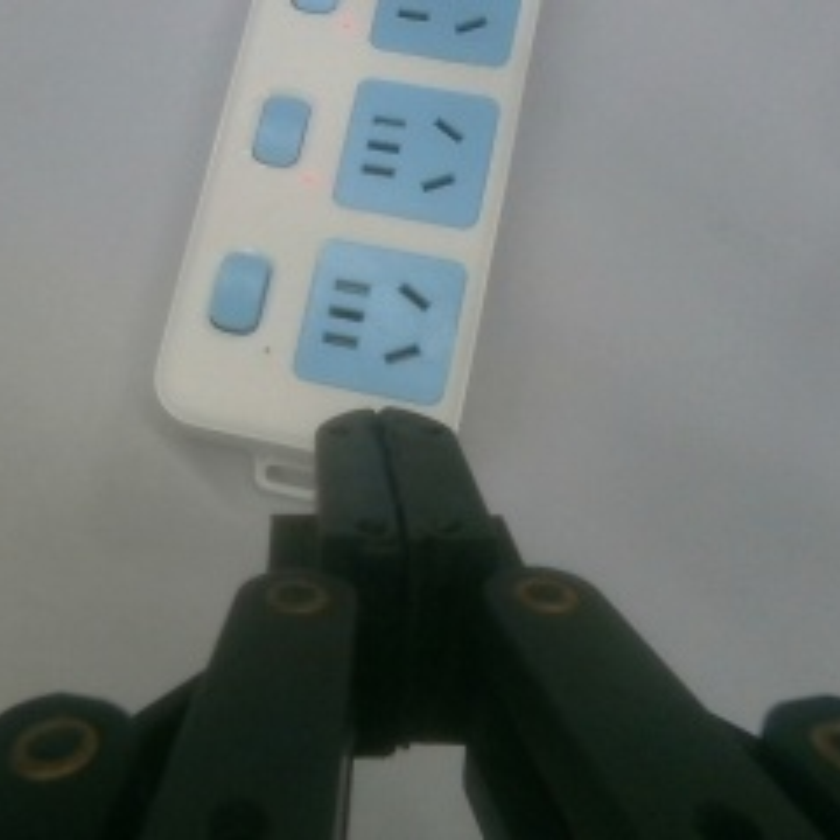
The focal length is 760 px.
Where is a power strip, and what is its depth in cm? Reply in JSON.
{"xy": [323, 320], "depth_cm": 17.6}
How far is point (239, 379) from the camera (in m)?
0.175
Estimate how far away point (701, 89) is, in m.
0.210
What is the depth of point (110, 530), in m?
0.199
